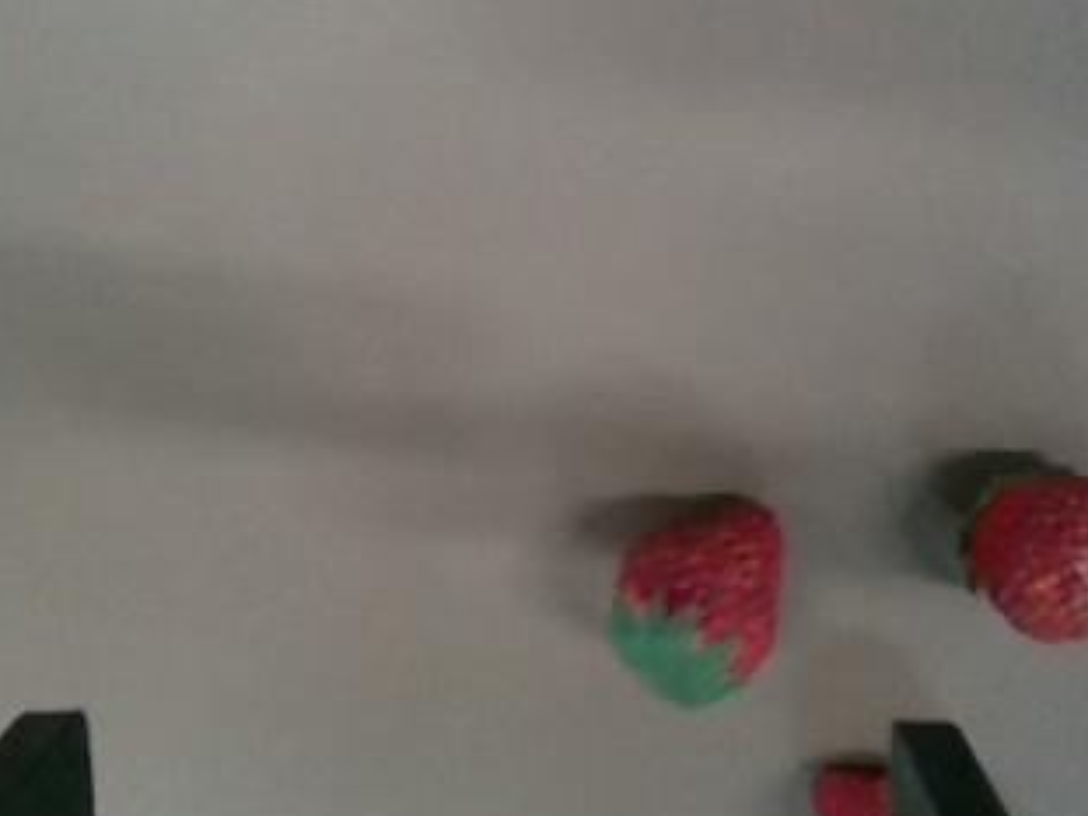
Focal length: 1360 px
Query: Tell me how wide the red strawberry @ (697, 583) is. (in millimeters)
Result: My estimate is 28 millimeters.
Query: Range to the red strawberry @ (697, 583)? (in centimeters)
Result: Its depth is about 24.0 centimeters.
